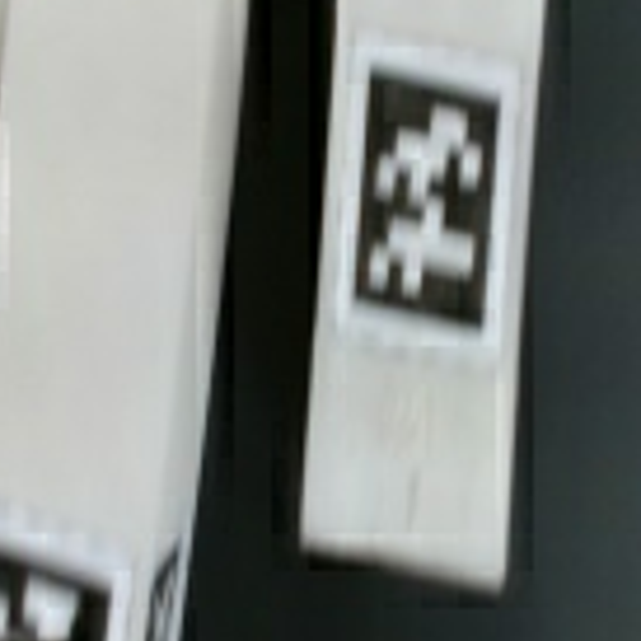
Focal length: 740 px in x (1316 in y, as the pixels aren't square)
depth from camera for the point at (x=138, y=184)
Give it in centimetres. The scene depth at the point at (x=138, y=184) is 10.9 cm.
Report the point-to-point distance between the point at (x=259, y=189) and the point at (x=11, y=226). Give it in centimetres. A string stretched from the point at (x=259, y=189) to the point at (x=11, y=226) would measure 4.5 cm.
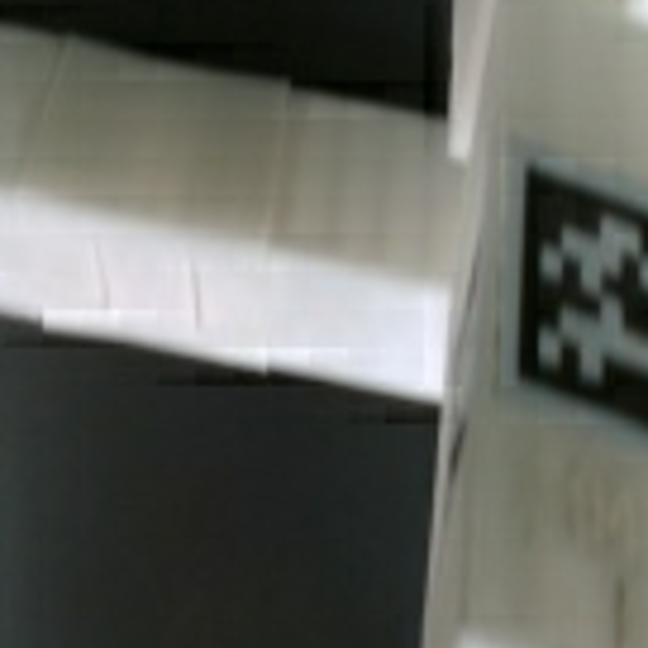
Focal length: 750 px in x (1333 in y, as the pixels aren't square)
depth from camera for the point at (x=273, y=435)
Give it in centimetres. The scene depth at the point at (x=273, y=435) is 22.7 cm.
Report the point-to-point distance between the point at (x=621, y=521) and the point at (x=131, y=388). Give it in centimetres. A string stretched from the point at (x=621, y=521) to the point at (x=131, y=388) would measure 17.5 cm.
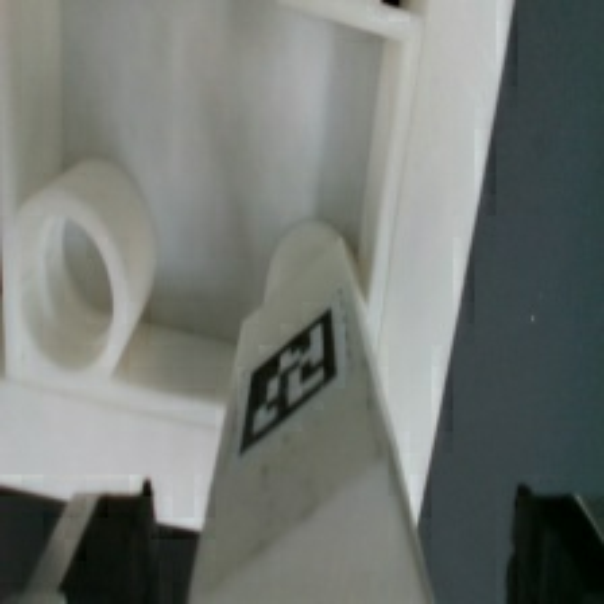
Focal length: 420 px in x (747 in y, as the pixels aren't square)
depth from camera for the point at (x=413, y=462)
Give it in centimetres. The scene depth at the point at (x=413, y=462) is 12.8 cm.
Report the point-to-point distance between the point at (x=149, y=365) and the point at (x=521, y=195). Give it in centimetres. A string stretched from the point at (x=149, y=365) to the point at (x=521, y=195) would measure 12.5 cm.
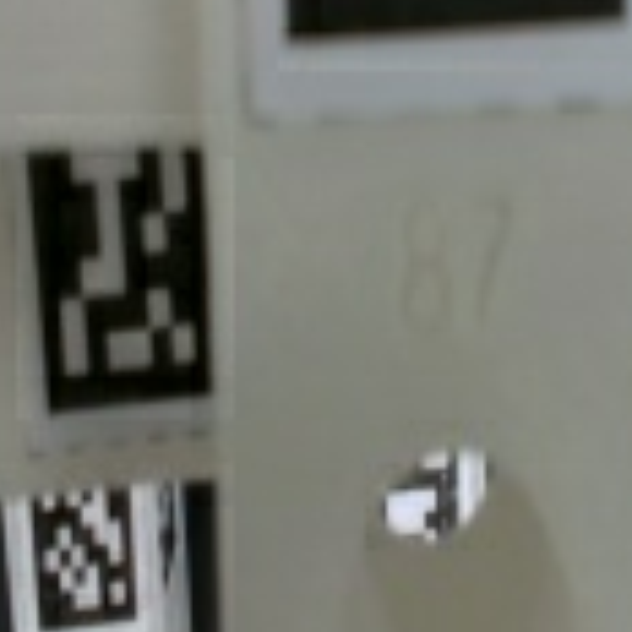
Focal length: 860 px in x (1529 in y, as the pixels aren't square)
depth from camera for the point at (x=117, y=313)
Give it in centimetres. The scene depth at the point at (x=117, y=313) is 9.7 cm.
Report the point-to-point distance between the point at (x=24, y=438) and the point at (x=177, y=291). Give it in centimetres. A string stretched from the point at (x=24, y=438) to the point at (x=177, y=291) would measure 2.0 cm.
